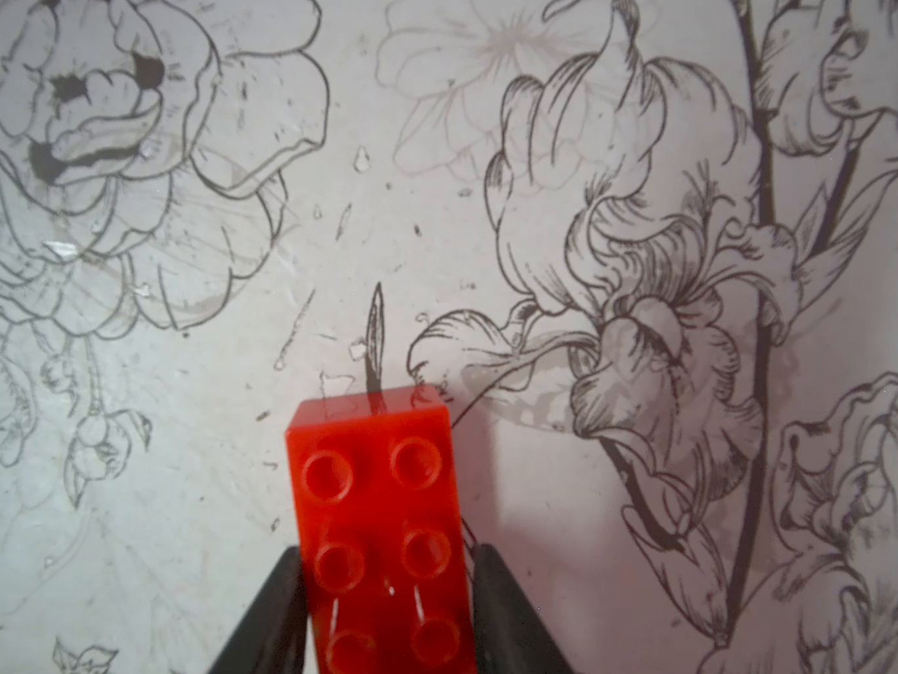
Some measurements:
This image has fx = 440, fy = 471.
(1) Tell me whether the hand should shift up or down, as the wrist camera sees it, to point at the long red brick at (376, 514).
1: down
2: up
Solution: 2
(2) How far should the hand move laterally to line up with the long red brick at (376, 514)? Report lengths in mm.
Solution: left by 3 mm
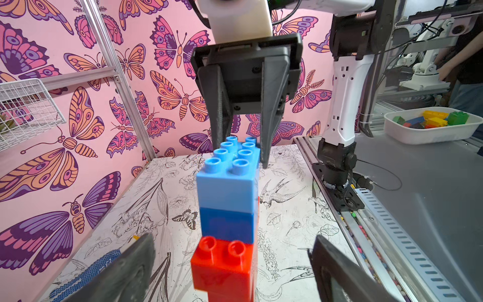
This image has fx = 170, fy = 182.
(3) Tell me whether the hand should shift up or down, as the wrist camera sees it, to point at the darker blue brick at (227, 224).
1: down
2: up
Solution: 2
(4) How far should the hand move laterally to line up with the long light-blue brick at (227, 188)? Report lengths in mm.
Solution: left by 3 mm
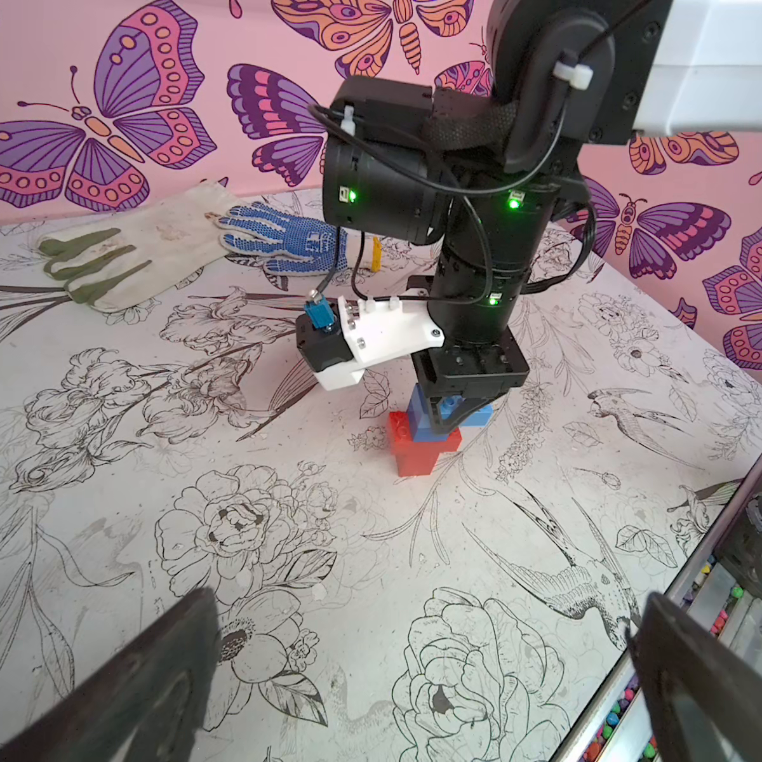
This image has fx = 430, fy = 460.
(5) How far should the hand move laterally to line up with the red bricks at (419, 451)? Report lengths in mm.
Solution: left by 10 mm
